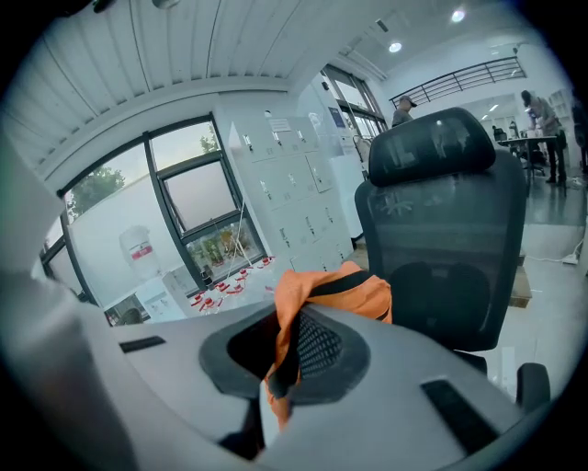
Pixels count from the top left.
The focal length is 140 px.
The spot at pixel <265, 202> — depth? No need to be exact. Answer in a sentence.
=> The distance between the camera and the spot at pixel <265, 202> comes out to 115 centimetres.
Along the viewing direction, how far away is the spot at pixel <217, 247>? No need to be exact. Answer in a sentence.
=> Along the camera's viewing axis, the spot at pixel <217, 247> is 165 centimetres out.
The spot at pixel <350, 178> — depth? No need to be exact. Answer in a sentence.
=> The spot at pixel <350, 178> sits 158 centimetres from the camera.
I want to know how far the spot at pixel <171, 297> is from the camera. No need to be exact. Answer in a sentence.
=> From the viewpoint of this photo, the spot at pixel <171, 297> is 86 centimetres away.
